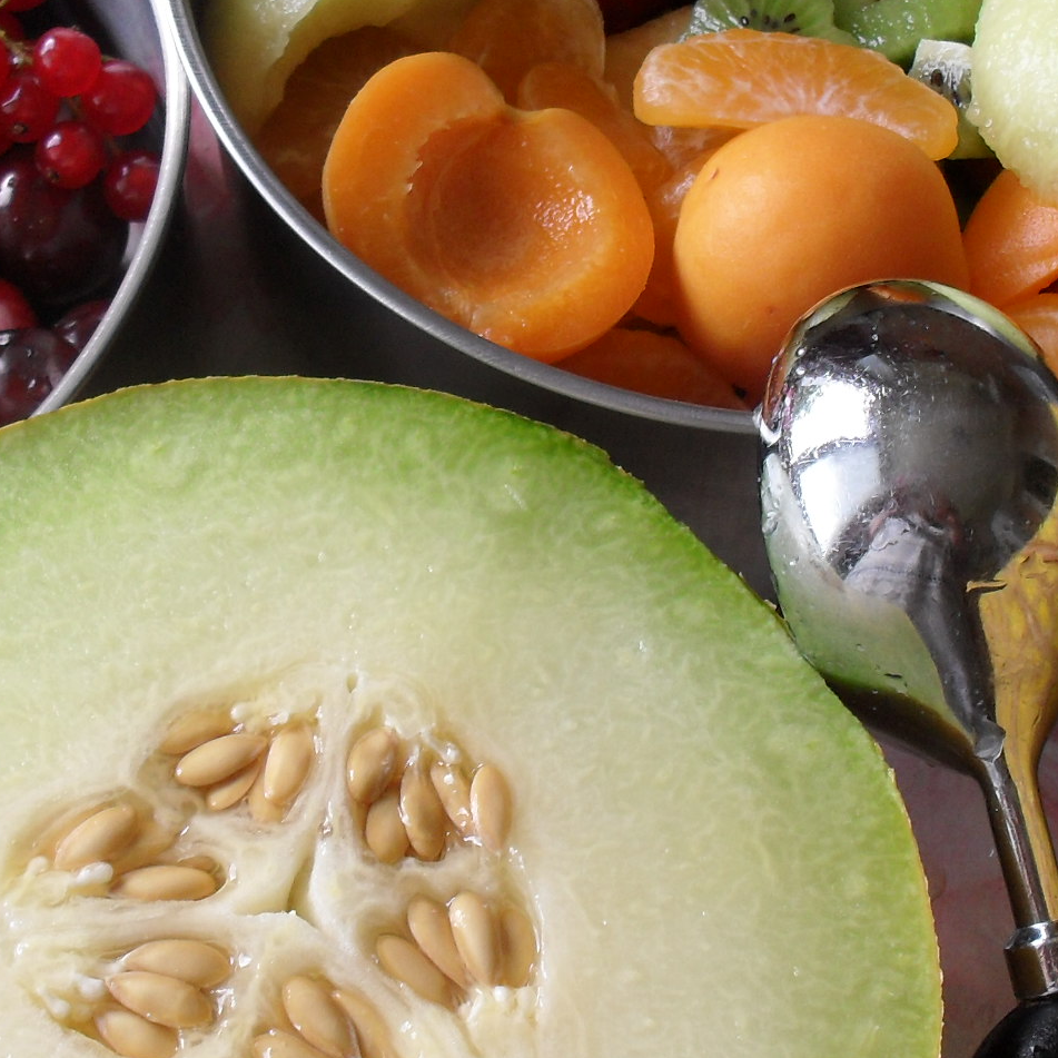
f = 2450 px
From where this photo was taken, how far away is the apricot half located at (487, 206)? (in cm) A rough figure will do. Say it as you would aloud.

thirty-one centimetres

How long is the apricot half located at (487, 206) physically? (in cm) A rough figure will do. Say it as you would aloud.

four centimetres

